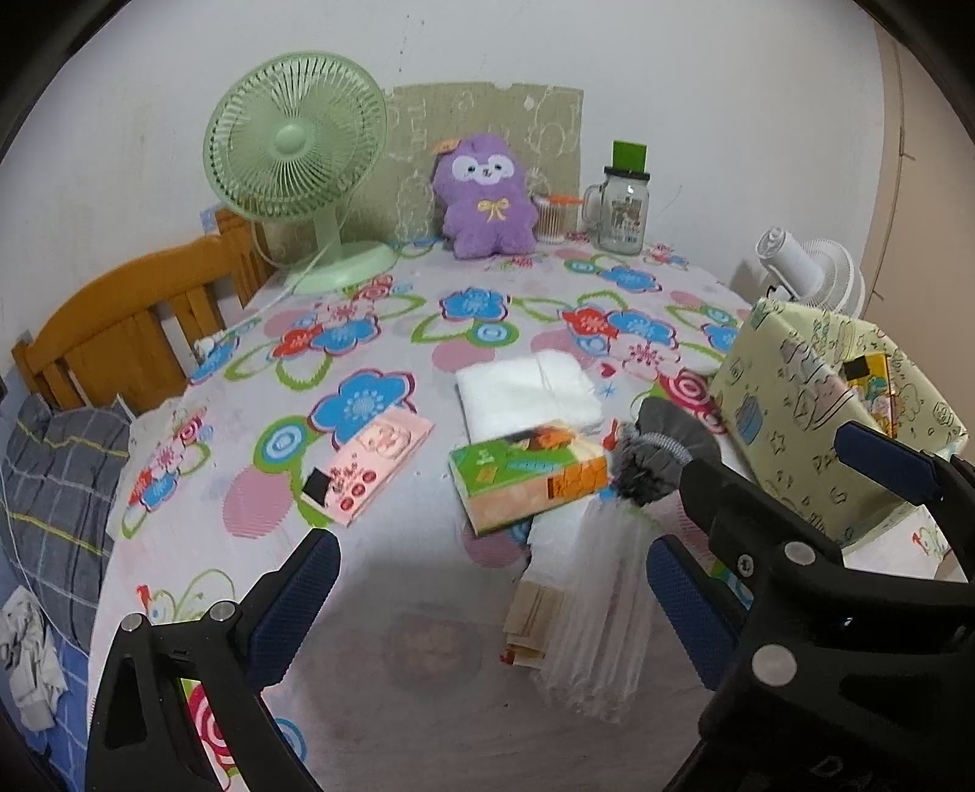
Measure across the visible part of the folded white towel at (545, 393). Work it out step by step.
Actual size: about 9.2 cm
Endpoints: (460, 400), (595, 389)
Size in the image = sqrt((595 - 460)^2 + (400 - 389)^2) = 135 px
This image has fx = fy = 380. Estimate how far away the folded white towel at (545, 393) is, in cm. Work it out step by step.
Depth = focal length * actual size / size in the image = 380 * 9.2 / 135 = 25.9 cm
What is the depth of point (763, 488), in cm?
19.6
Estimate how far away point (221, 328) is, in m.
0.569
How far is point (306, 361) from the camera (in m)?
0.314
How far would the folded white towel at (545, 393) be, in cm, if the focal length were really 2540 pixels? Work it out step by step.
Depth = focal length * actual size / size in the image = 2540 * 9.2 / 135 = 173.1 cm
